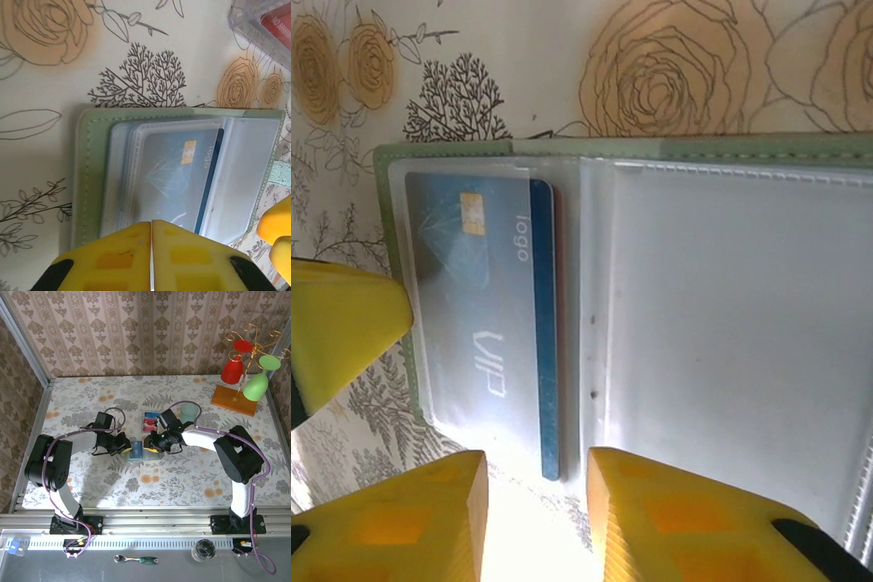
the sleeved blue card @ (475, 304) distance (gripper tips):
57 mm
